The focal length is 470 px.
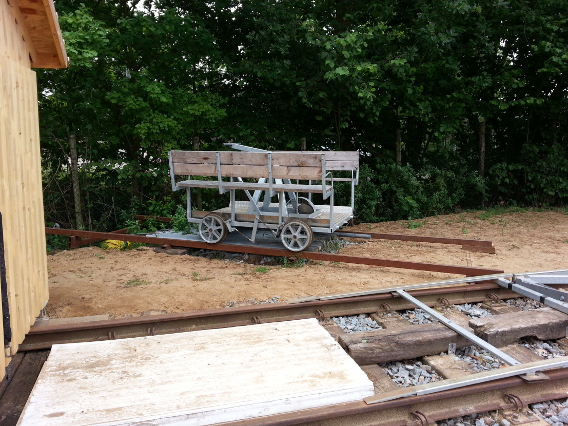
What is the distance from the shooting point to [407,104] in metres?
13.7

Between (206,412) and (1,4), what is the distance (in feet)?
11.8

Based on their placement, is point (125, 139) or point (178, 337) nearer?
point (178, 337)

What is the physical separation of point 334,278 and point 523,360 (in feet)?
11.4

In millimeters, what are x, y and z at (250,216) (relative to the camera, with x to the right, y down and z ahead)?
(-660, 66, 9250)

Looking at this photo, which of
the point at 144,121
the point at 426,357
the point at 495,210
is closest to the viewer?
the point at 426,357

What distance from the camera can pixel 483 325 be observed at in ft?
14.9

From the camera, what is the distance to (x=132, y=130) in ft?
40.5

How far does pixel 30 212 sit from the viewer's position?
4.57 meters

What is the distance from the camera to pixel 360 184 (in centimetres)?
1365

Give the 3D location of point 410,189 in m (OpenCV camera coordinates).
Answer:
(3.73, -0.70, 13.73)

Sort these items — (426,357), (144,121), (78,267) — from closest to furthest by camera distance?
(426,357)
(78,267)
(144,121)

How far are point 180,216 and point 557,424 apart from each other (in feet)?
29.7

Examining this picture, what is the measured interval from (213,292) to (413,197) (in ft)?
28.6

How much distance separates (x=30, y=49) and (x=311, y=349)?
4174 millimetres

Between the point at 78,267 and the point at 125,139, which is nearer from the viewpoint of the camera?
the point at 78,267

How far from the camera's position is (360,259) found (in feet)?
25.2

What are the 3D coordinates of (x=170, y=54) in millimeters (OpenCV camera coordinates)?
(-2975, -4153, 12258)

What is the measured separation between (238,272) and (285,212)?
1.69m

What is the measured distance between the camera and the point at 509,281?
571 cm

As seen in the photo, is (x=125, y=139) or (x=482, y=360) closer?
(x=482, y=360)

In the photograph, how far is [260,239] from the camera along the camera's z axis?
962 cm

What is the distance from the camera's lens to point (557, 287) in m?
6.28
